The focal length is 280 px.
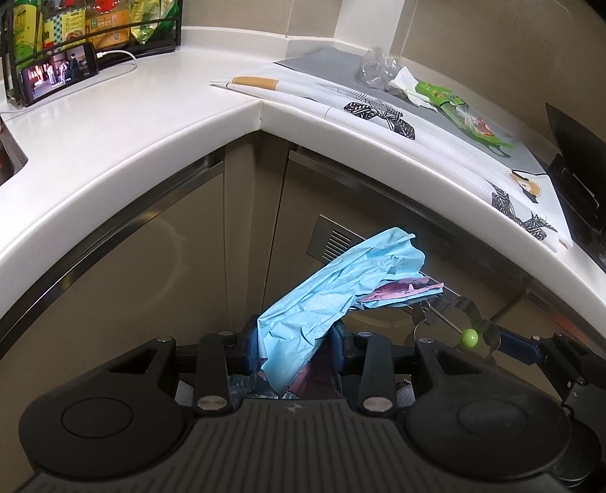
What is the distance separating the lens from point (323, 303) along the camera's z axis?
13.1 cm

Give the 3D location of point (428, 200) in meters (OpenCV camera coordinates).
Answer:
(0.132, -0.059, 0.268)

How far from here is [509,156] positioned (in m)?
0.356

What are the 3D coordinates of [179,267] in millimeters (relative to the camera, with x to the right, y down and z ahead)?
(-155, 14, 342)

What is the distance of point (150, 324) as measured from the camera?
334 millimetres

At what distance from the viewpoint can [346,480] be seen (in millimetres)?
38

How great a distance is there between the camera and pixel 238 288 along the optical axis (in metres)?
0.559

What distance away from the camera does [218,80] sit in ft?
1.024

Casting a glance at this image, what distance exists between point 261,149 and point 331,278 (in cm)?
27.7

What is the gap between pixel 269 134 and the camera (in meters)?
0.339

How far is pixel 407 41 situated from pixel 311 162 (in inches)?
22.32

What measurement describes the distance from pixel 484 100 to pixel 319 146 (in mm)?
614

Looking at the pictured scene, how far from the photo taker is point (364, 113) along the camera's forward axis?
27.3 centimetres

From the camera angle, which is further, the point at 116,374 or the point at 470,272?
the point at 470,272

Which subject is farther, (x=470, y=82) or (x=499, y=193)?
(x=470, y=82)

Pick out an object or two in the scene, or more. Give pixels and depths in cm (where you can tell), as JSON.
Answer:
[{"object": "black appliance", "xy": [575, 182]}, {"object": "crumpled blue paper", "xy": [341, 288], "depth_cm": 13.6}]

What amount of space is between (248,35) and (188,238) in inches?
17.18

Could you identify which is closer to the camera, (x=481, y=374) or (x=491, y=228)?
(x=481, y=374)
